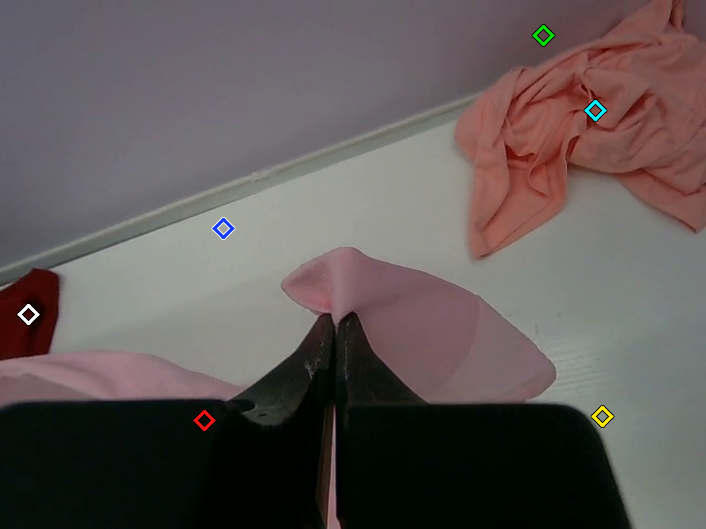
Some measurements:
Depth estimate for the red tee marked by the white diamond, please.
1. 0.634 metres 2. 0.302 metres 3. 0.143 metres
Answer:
1.
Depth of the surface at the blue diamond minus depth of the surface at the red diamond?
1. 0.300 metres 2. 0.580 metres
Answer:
2.
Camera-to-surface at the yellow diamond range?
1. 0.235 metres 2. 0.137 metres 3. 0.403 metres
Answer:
3.
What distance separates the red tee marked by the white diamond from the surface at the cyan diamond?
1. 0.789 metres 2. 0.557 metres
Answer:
1.
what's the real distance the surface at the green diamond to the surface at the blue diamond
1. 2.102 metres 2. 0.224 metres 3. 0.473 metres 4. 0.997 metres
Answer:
3.
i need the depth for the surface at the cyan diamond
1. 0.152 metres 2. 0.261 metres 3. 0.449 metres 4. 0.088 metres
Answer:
3.
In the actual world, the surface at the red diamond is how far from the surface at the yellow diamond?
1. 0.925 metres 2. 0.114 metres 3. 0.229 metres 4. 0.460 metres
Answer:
4.
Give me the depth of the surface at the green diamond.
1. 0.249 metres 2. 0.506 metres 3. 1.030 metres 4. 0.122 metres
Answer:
2.
